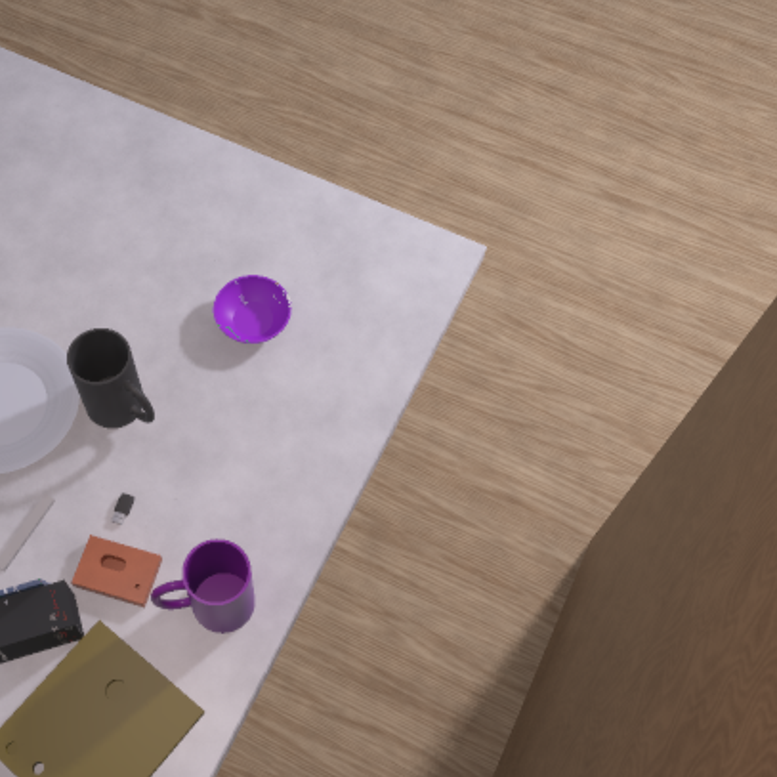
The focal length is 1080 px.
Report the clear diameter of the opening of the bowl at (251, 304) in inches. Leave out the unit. 3.4
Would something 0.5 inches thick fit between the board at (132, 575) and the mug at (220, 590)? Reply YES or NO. YES
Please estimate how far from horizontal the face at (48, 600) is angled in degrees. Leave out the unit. 0
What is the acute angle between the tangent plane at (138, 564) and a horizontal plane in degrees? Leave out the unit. 0
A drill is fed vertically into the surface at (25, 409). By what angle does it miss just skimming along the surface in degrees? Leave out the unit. 90
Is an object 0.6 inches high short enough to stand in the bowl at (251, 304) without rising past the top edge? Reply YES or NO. YES
